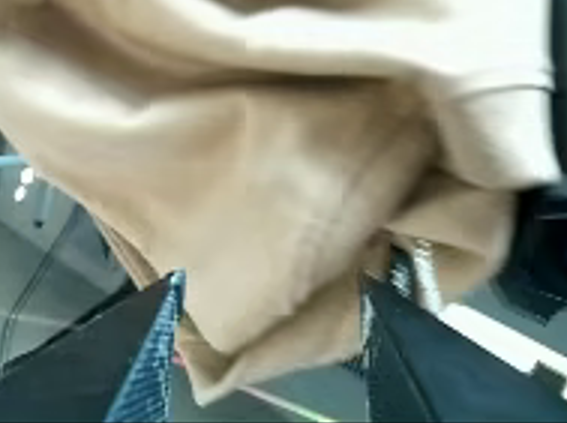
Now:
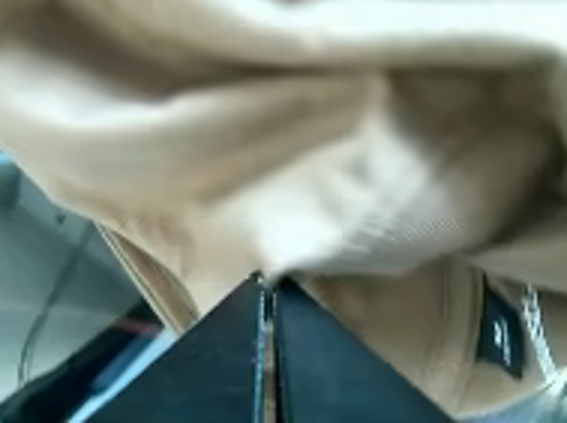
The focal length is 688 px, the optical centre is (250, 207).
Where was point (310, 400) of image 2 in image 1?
on the gripper
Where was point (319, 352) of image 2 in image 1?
on the gripper
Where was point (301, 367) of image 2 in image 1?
on the gripper
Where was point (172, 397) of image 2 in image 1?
on the gripper
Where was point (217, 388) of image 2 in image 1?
on the gripper
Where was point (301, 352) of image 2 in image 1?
on the gripper
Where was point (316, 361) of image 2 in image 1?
on the gripper
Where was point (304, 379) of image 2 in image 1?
on the gripper
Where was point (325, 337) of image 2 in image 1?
on the gripper
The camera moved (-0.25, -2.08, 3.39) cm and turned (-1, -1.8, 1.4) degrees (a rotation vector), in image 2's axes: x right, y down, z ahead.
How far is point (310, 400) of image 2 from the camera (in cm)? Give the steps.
Same point in image 1: it moves with the camera, so can't triangulate
Depth by eye ≈ 10.7 cm
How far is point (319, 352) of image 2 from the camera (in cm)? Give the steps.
Same point in image 1: it moves with the camera, so can't triangulate
Depth by eye ≈ 12.1 cm
